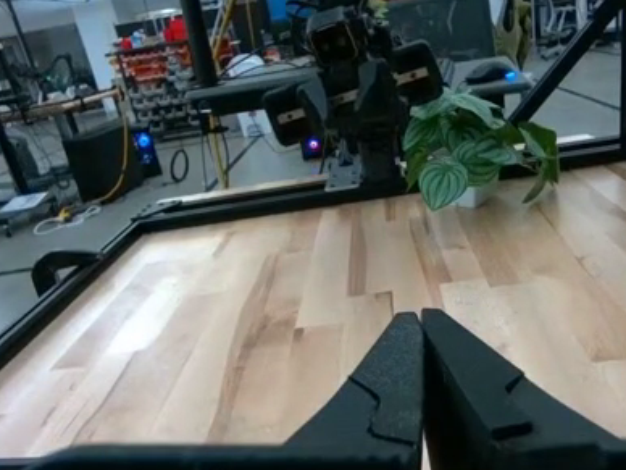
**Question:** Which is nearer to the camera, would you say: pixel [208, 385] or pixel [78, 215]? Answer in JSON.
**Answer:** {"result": "pixel [208, 385]"}

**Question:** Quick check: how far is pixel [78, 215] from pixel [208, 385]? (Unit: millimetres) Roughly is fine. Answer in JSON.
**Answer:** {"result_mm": 4343}

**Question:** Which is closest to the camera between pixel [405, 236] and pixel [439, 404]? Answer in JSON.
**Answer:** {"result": "pixel [439, 404]"}

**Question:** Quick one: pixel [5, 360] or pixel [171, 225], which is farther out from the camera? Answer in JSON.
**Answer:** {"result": "pixel [171, 225]"}

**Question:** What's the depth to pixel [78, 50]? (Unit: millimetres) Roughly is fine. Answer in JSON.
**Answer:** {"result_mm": 4639}

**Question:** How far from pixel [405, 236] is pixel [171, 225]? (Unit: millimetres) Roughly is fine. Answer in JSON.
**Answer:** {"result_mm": 378}

